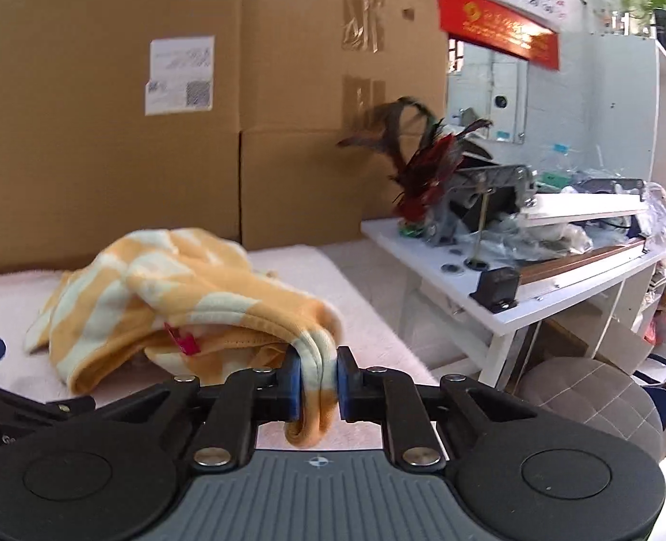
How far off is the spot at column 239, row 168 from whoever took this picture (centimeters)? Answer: Roughly 42.6 cm.
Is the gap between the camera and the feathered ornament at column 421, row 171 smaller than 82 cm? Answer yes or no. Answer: Yes.
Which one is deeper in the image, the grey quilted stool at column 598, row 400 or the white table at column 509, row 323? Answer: It's the grey quilted stool.
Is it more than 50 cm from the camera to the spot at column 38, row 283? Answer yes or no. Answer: No.
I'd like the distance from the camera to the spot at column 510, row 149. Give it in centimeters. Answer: The camera is 63.6 cm from the spot at column 510, row 149.
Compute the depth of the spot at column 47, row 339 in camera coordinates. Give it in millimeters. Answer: Roughly 238 mm from the viewpoint.
